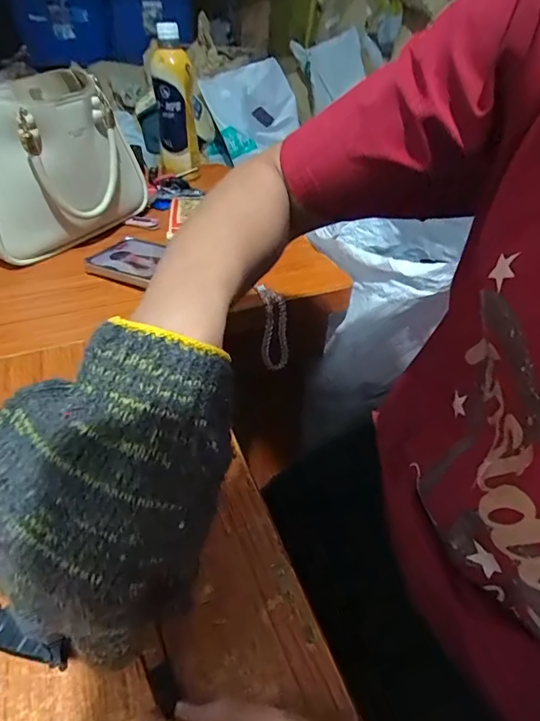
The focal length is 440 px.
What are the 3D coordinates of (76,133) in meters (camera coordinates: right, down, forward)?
(-0.209, -0.245, 0.474)

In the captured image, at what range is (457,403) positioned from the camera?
0.303 meters

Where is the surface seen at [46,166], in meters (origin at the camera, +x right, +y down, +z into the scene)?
(-0.238, -0.206, 0.468)

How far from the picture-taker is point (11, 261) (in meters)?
0.498

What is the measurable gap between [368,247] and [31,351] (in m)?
0.346

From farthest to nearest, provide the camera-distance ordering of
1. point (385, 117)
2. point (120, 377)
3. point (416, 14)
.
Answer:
point (416, 14), point (385, 117), point (120, 377)

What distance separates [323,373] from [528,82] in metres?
0.430

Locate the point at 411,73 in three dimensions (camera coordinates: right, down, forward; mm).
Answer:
(71, -145, 223)

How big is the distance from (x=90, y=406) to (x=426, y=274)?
0.376 meters

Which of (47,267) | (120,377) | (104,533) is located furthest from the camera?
(47,267)

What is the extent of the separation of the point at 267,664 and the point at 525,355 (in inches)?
7.44

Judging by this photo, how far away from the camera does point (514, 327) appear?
0.649 ft

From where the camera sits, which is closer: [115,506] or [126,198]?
[115,506]

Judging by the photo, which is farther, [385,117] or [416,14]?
[416,14]

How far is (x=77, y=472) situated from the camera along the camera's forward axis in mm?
148

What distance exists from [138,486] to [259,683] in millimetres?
136

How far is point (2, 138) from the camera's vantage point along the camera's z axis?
435 mm

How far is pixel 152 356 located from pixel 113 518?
0.057 m

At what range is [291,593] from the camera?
24.5 cm

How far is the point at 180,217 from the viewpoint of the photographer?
58.2 cm

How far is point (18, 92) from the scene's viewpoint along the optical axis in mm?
523

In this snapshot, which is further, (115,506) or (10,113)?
(10,113)

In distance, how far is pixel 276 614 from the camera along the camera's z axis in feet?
0.778
